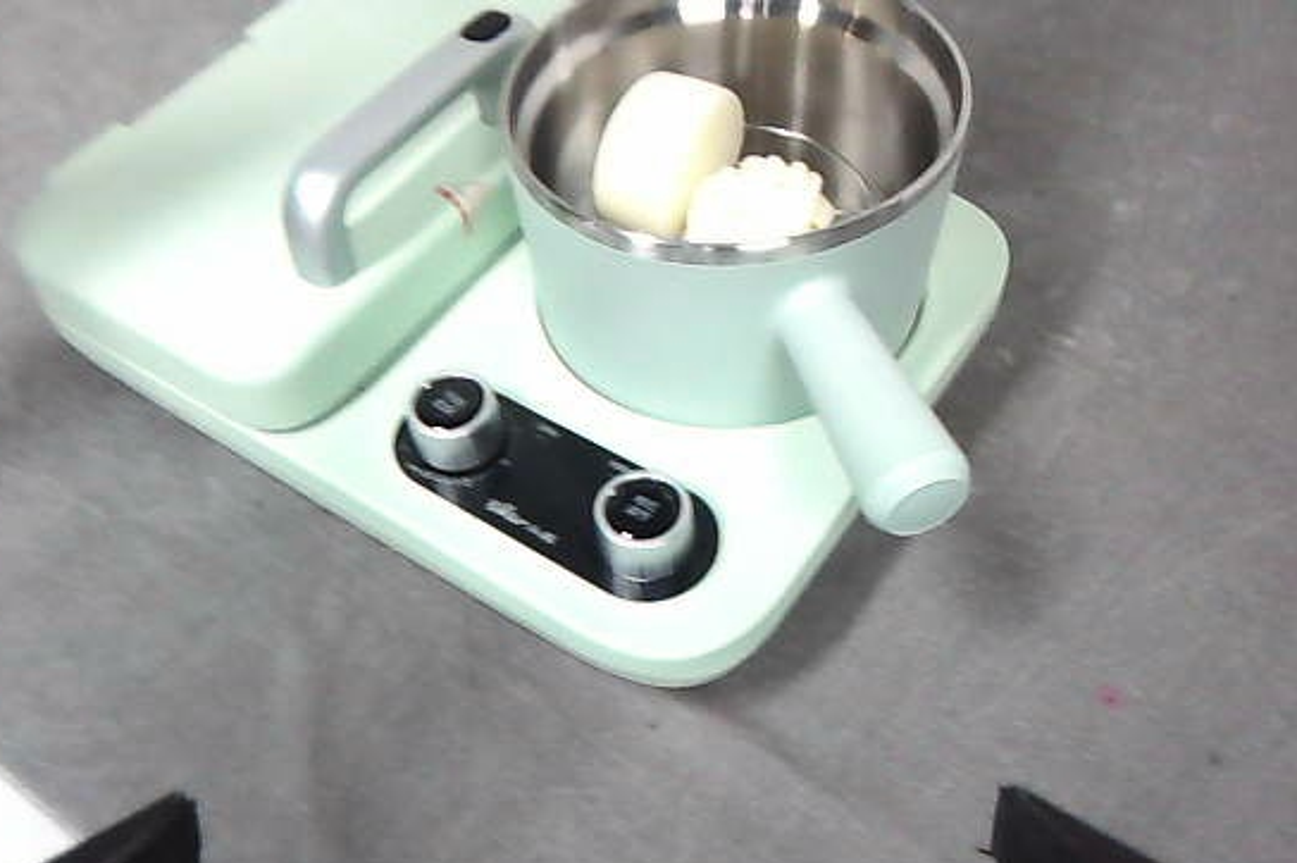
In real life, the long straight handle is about 86 millimetres long.
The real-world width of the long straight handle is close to 27 millimetres.
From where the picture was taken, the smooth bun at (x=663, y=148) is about 385 millimetres away.
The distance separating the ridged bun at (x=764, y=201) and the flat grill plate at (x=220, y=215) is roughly 217 millimetres.
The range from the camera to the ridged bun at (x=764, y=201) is 377 millimetres.
